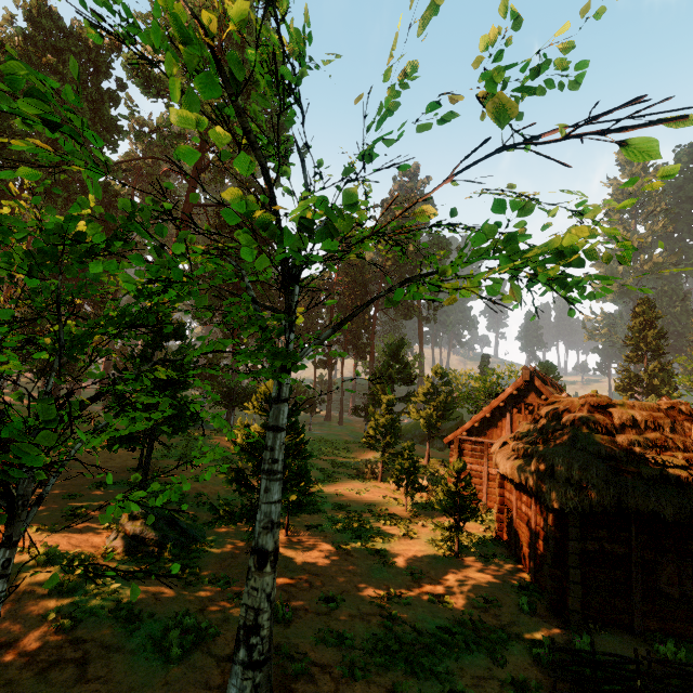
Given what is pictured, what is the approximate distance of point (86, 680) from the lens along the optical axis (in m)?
6.10

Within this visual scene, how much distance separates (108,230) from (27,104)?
41.1 meters

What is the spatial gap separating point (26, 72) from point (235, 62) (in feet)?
9.39

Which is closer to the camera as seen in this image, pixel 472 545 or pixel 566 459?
pixel 566 459

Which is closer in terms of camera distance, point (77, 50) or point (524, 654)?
point (524, 654)

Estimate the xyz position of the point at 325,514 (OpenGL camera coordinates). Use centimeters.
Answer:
(-103, -820, -1688)

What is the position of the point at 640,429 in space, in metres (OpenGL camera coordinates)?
(9.51, -2.68, -11.20)

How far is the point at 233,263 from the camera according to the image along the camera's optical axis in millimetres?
8555

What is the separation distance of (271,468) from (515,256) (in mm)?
6322

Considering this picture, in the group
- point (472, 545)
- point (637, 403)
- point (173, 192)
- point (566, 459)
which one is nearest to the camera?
point (566, 459)

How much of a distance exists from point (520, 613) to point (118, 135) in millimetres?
49319

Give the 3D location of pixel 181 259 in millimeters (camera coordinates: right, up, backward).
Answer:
(-2910, 1536, -6105)

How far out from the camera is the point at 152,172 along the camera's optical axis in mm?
51469

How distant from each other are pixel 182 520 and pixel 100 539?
2.55 meters

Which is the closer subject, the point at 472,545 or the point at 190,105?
the point at 190,105

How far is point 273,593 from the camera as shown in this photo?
6.44 m

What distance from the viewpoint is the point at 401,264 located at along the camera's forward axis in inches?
2479

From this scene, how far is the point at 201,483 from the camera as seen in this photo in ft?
64.2

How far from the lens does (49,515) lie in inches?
517

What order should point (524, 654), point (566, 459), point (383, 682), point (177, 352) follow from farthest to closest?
point (177, 352) → point (566, 459) → point (524, 654) → point (383, 682)

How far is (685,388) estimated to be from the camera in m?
66.4

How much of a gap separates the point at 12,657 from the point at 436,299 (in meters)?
10.3

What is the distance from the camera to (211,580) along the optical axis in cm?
1017
